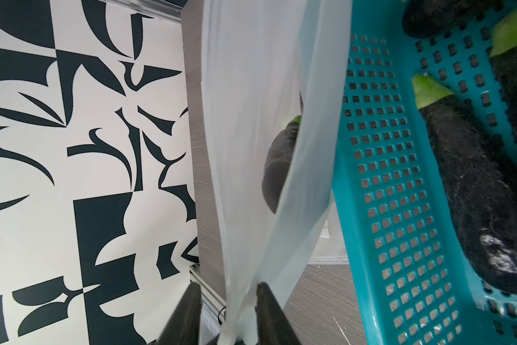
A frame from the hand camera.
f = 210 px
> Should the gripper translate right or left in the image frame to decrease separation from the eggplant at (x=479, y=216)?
right
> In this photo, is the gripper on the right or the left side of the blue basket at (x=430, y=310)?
left
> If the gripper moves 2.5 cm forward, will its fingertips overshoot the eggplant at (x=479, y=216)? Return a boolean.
false
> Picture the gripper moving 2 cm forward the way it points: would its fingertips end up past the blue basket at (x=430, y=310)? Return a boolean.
false
